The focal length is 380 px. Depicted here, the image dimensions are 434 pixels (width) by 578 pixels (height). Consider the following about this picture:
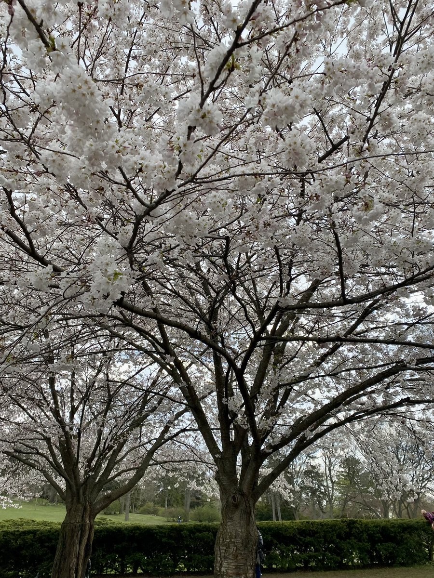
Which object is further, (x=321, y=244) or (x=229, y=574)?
(x=229, y=574)

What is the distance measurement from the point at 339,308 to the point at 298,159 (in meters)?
3.15

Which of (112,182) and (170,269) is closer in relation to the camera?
(112,182)

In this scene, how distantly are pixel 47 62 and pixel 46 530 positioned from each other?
10.2m

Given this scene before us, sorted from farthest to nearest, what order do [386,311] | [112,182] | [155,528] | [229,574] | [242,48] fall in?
[155,528] > [386,311] > [229,574] > [112,182] > [242,48]

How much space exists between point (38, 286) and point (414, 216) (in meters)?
2.83

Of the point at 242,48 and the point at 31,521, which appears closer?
the point at 242,48

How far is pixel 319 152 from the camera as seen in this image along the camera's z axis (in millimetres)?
4125

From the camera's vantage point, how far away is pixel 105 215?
418cm

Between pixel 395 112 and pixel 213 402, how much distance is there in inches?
264

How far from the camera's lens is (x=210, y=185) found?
3.00 m

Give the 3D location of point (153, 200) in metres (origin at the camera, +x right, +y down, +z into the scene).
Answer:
(-0.53, -0.74, 3.16)

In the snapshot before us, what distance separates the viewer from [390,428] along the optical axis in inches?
413

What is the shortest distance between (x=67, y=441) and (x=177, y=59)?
6.42 meters

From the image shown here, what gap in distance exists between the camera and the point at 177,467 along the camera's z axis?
966 cm

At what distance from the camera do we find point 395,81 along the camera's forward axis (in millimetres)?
2619

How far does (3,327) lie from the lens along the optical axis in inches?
161

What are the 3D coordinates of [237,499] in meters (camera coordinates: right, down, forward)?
(0.25, 2.62, 4.69)

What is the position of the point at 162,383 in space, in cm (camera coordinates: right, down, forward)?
(-112, 194, 772)

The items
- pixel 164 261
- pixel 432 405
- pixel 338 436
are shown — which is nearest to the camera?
pixel 164 261

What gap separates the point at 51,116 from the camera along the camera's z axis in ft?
8.38

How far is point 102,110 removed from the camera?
68.2 inches

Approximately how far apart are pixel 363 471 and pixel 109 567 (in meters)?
12.6
